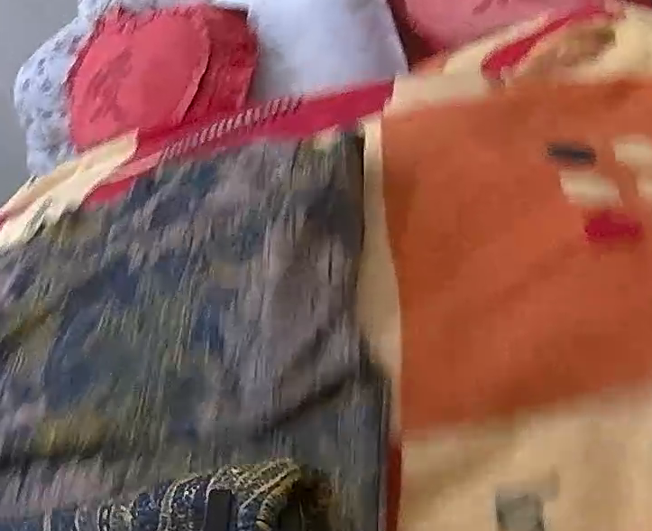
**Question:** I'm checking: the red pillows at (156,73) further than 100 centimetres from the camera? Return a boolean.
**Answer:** False

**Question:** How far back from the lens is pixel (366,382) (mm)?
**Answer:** 240 millimetres

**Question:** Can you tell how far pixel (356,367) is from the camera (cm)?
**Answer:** 24.1 centimetres

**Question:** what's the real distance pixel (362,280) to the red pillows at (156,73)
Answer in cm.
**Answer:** 64.6 centimetres

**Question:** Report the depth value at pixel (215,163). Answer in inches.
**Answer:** 16.2 inches

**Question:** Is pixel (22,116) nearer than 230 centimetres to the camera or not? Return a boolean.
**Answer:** True

